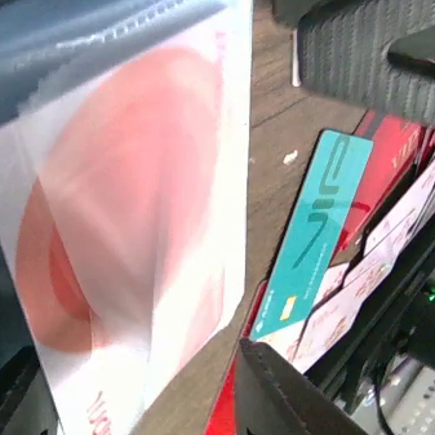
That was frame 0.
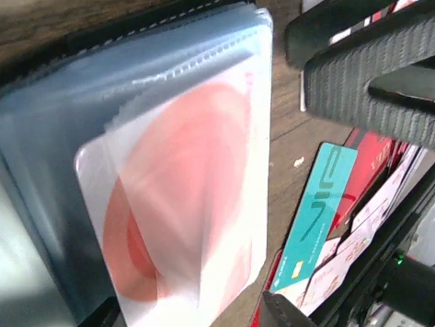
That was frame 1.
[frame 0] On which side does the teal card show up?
right

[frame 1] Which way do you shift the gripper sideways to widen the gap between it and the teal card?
left

